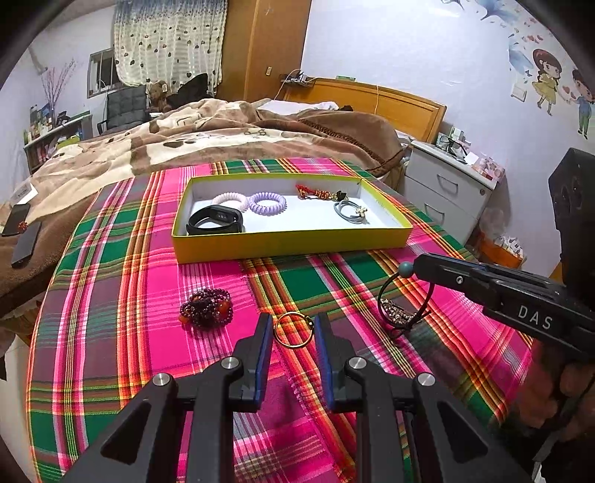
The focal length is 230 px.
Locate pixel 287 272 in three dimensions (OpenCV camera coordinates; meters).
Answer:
(-0.008, 0.012, 0.223)

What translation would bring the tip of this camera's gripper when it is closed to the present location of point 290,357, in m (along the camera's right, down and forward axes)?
(-0.003, 0.038, 0.027)

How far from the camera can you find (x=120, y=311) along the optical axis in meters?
0.156

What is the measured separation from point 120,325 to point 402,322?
0.825 feet

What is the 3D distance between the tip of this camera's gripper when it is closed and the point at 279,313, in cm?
5.9

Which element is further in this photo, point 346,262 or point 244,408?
point 346,262

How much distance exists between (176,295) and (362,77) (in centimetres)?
183.0

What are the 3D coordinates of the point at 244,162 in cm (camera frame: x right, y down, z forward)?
(-10.7, -20.5, 44.4)

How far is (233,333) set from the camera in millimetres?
166

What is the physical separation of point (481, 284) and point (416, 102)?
142.9 cm

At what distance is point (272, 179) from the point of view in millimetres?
333

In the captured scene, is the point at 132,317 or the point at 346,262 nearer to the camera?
the point at 132,317

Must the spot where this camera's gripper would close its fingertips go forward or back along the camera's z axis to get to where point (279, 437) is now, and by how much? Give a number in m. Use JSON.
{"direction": "back", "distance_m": 0.019}

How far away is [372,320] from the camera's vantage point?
193 mm

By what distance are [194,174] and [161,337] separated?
333 millimetres

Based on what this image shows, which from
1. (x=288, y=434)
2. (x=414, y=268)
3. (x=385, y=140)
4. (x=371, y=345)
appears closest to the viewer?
(x=288, y=434)

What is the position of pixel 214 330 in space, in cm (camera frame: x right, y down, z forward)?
(-6.3, 5.5, 16.6)

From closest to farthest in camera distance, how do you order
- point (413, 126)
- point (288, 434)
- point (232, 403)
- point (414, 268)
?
point (232, 403) < point (288, 434) < point (414, 268) < point (413, 126)

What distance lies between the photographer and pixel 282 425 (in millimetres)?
119

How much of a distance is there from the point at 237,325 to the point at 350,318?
0.097m

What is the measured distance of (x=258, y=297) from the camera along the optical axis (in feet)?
0.647

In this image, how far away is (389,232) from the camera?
257mm

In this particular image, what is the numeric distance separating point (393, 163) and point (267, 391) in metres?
0.938

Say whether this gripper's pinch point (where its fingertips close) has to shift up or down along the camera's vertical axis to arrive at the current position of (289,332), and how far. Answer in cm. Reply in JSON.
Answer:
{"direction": "down", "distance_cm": 2.3}

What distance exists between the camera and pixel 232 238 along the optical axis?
206mm

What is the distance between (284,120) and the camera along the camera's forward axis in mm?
1058
